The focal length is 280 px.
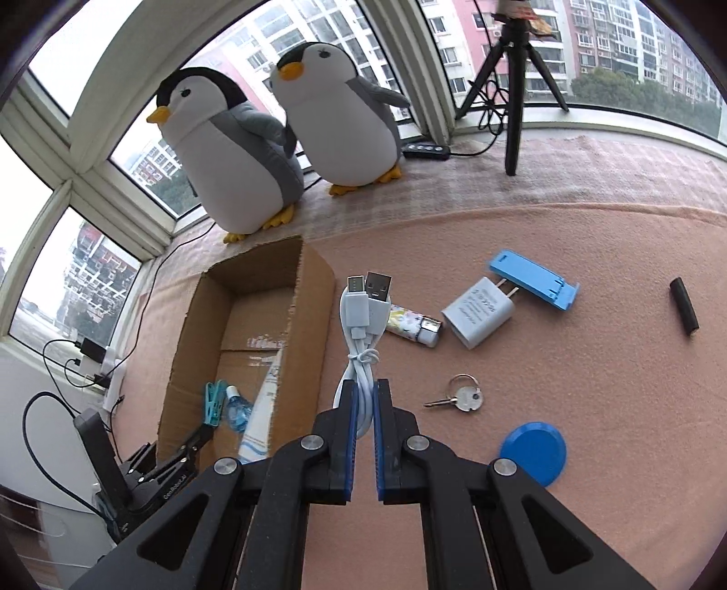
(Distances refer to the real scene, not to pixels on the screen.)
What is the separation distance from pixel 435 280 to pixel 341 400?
0.576ft

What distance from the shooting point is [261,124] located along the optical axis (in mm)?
288

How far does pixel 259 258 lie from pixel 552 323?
28.8 centimetres

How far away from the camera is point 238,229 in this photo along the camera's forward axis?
1.317 ft

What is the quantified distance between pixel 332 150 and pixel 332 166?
0.02 m

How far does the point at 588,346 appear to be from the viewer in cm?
16.7

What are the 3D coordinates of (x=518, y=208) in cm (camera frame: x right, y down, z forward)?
(15.8, -11.0, 24.3)

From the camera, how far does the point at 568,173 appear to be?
0.24 meters

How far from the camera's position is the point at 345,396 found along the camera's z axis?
10.5 centimetres

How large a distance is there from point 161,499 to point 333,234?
13.58 inches

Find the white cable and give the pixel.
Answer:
[363, 317]

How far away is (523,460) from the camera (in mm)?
145

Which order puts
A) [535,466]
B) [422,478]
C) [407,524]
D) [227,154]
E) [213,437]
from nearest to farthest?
[422,478] → [535,466] → [407,524] → [213,437] → [227,154]

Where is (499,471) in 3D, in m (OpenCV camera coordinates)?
(0.037, 0.043, 0.062)

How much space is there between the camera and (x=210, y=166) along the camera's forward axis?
1.007 ft

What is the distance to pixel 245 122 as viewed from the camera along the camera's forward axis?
28.2 centimetres

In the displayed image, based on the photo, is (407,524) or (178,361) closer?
(407,524)

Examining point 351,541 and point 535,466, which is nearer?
point 535,466
